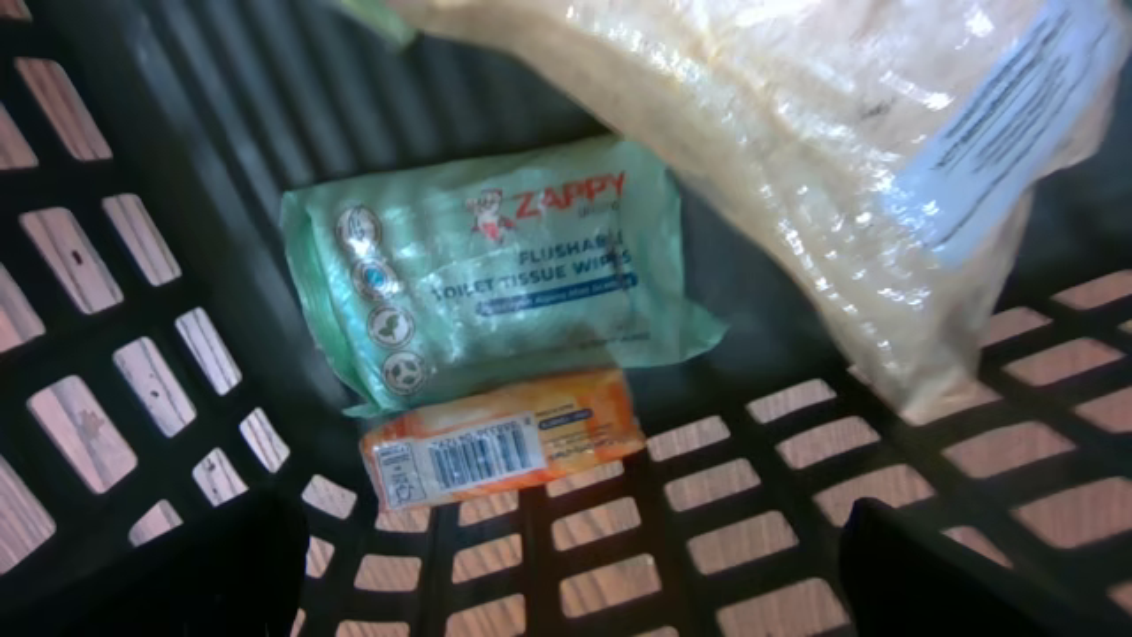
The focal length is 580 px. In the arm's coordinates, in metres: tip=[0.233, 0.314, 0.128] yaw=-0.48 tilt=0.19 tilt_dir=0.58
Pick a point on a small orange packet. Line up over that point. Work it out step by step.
Small orange packet: at (499, 445)
Where the gripper would land: (540, 347)
Gap right in the image ~ -0.012 m
Gap up in the image ~ -0.018 m
Image right, in the arm's axes = (cos(yaw), sin(yaw)) = (cos(-0.48), sin(-0.48)) = (0.887, -0.462)
Image up, in the arm's axes = (-sin(yaw), cos(yaw)) = (0.462, 0.887)
Move = gap right * image right + gap up * image up = -0.012 * (0.887, -0.462) + (-0.018) * (0.462, 0.887) = (-0.019, -0.010) m
New position = tip + move = (0.233, 0.314) + (-0.019, -0.010) = (0.214, 0.304) m
Length of the move = sqrt((-0.019)**2 + (-0.010)**2) = 0.021 m
Lined up already (within 0.02 m)? 0.021 >= 0.02, so no
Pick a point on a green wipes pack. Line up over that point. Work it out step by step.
Green wipes pack: at (497, 266)
Where the gripper would land: (540, 347)
Gap right in the image ~ -0.012 m
Gap up in the image ~ 0.025 m
Image right, in the arm's axes = (cos(yaw), sin(yaw)) = (cos(-0.48), sin(-0.48)) = (0.887, -0.462)
Image up, in the arm's axes = (-sin(yaw), cos(yaw)) = (0.462, 0.887)
Move = gap right * image right + gap up * image up = -0.012 * (0.887, -0.462) + 0.025 * (0.462, 0.887) = (0.001, 0.028) m
New position = tip + move = (0.233, 0.314) + (0.001, 0.028) = (0.234, 0.342) m
Length of the move = sqrt(0.001**2 + 0.028**2) = 0.028 m
Lined up already (within 0.02 m)? 0.028 >= 0.02, so no
